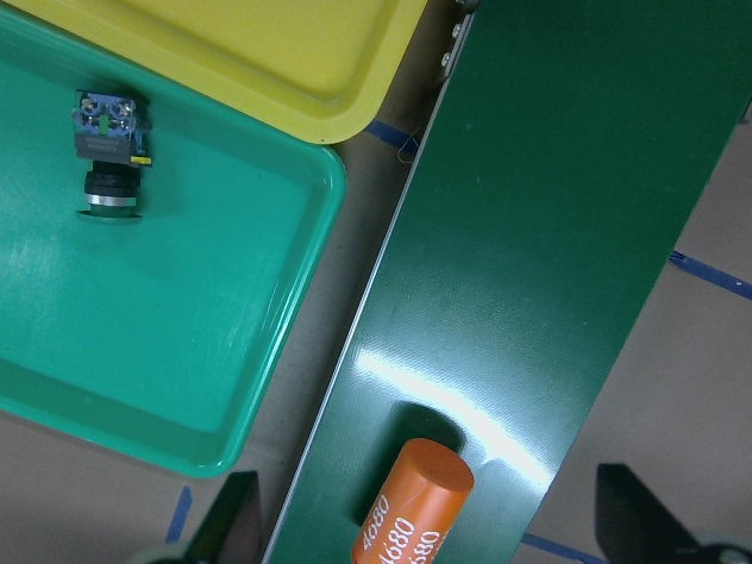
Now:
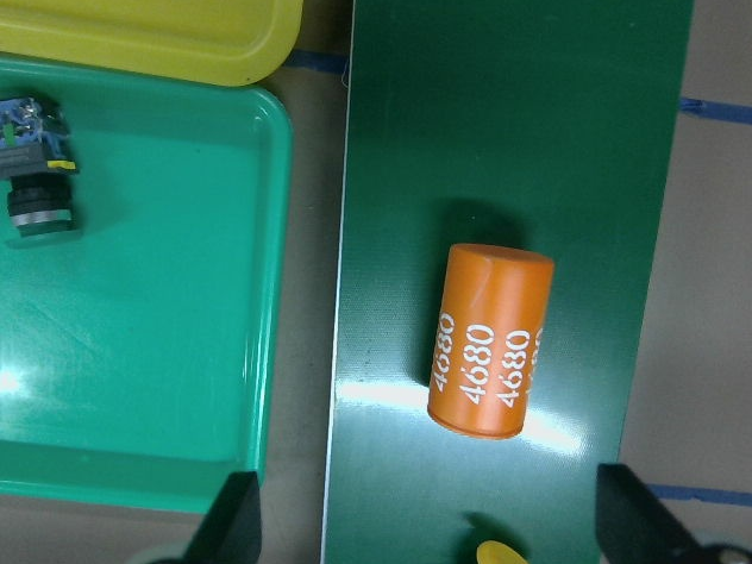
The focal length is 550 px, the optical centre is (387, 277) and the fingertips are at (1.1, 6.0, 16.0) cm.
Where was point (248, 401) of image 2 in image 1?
[242, 392]
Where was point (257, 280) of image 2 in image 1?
[280, 298]
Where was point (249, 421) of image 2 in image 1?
[239, 407]
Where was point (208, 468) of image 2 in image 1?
[192, 434]
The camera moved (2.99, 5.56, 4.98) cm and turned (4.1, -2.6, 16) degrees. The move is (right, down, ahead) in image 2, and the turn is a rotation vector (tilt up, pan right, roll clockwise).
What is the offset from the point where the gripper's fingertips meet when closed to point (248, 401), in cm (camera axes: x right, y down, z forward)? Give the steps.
In image 1: (242, 392)
Lens distortion: small
With the camera's turn undone = (242, 392) rotated by (-4.1, 2.6, -16) degrees = (308, 465)
Shift in y = 465 - 401 = 64 px
Pixels from centre = 465 - 277 = 188 px
Depth = (focal length * move down - pixels from centre * move ahead) / shift = (550 * 5.56 - 188 * 4.98) / 64 = (3058 - 936.24) / 64 = 2121.76 / 64 = 33.2 cm
Right of the camera = (x - centre x) * depth / focal length = (248 - 387) * 33.2 / 550 = -8.4 cm
Down from the camera = (y - centre y) * depth / focal length = (401 - 277) * 33.2 / 550 = 7.5 cm
From the fingertips = (right, down, depth) - fingertips = (-8.4, 7.5, 33.2) - (1.1, 6.0, 16.0) = (-9.5, 1.5, 17.2) cm
Between the fingers? no
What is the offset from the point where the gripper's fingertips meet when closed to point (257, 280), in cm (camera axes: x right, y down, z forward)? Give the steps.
In image 1: (280, 298)
Lens distortion: small
With the camera's turn undone = (280, 298) rotated by (-4.1, 2.6, -16) degrees = (320, 362)
Shift in y = 362 - 280 = 82 px
Pixels from centre = 362 - 277 = 85 px
Depth = (focal length * move down - pixels from centre * move ahead) / shift = (550 * 5.56 - 85 * 4.98) / 82 = (3058 - 423.3) / 82 = 2634.7 / 82 = 32.1 cm
Right of the camera = (x - centre x) * depth / focal length = (257 - 387) * 32.1 / 550 = -7.6 cm
Down from the camera = (y - centre y) * depth / focal length = (280 - 277) * 32.1 / 550 = 0.2 cm
From the fingertips = (right, down, depth) - fingertips = (-7.6, 0.2, 32.1) - (1.1, 6.0, 16.0) = (-8.7, -5.8, 16.1) cm
Between the fingers? no
